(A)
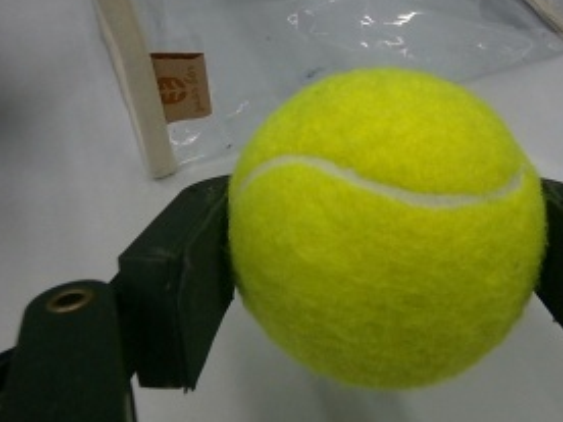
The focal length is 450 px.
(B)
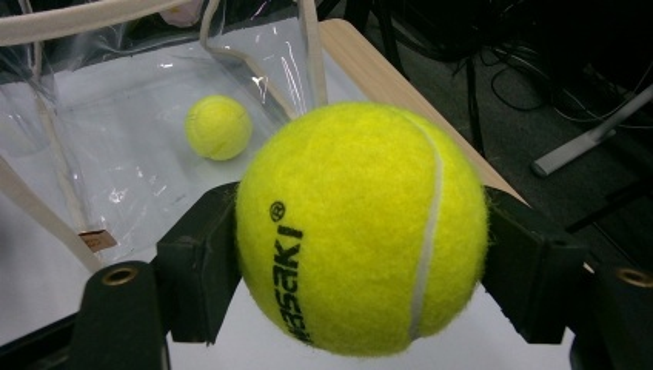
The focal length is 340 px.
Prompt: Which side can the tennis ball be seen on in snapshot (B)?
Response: left

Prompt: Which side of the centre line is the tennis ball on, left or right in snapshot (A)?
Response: right

